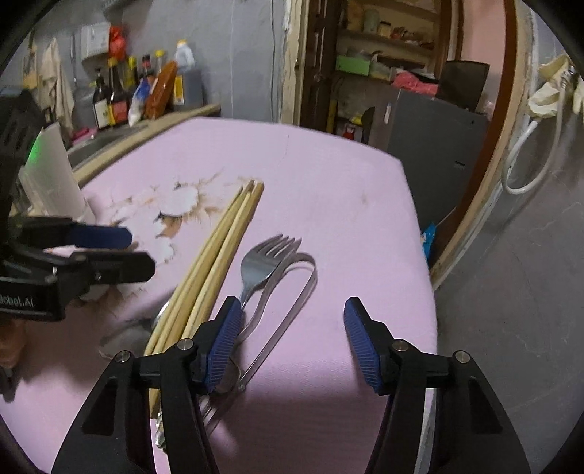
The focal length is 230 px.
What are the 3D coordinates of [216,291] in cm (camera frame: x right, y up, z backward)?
(-4.9, -3.2, -14.2)

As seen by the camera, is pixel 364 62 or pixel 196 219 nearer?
pixel 196 219

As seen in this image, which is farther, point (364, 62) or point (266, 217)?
point (364, 62)

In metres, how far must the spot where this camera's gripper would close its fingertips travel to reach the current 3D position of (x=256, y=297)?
0.025

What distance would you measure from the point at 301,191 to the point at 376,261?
0.370ft

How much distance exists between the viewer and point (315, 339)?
0.124 m

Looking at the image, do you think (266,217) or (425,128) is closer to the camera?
(266,217)

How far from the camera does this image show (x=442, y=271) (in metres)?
0.795

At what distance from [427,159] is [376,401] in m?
1.061

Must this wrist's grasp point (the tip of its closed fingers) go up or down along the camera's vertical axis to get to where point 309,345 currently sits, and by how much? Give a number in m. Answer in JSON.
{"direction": "down", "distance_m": 0.023}

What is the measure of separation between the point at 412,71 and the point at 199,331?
190.7 cm

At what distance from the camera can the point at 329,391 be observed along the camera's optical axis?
101mm

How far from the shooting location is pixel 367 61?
3.753 feet

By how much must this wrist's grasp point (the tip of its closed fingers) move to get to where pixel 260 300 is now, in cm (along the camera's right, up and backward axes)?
(-1.9, 0.1, -0.7)

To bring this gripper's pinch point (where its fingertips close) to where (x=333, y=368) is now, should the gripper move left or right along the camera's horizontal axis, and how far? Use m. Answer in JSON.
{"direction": "right", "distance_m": 0.023}

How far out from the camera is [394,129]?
804 millimetres

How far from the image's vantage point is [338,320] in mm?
133

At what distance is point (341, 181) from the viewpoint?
0.259 meters

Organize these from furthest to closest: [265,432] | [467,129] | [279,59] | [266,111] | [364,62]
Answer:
1. [364,62]
2. [467,129]
3. [266,111]
4. [279,59]
5. [265,432]

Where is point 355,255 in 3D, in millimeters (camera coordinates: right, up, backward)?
(52, -10, -173)

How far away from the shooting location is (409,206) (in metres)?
0.238

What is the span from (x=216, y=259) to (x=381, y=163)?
28.7 centimetres

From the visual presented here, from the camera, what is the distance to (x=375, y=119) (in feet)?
3.593

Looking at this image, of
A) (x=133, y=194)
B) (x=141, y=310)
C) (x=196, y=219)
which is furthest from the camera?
(x=133, y=194)

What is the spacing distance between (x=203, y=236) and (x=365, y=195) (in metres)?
0.175

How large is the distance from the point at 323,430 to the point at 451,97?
1426 millimetres

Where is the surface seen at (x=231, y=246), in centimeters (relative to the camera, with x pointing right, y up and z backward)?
(-4.5, -0.2, -17.1)
